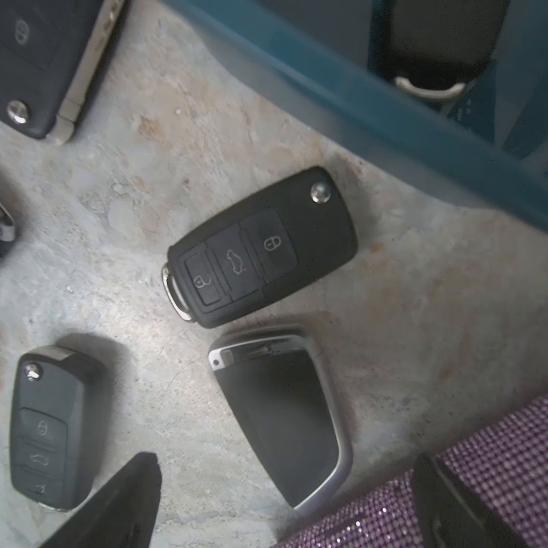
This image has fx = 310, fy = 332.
Q: Compute the up-down displacement of the black car key at (281, 238) from the gripper's pointing axis in the gripper frame. Use centimeters. Reply in plain English.
A: I'd say 5.5 cm up.
Q: How far does the hand have to reach forward to get level with the black car key at (281, 238) (centimeters)? Reply in plain English.
A: Approx. 3.6 cm.
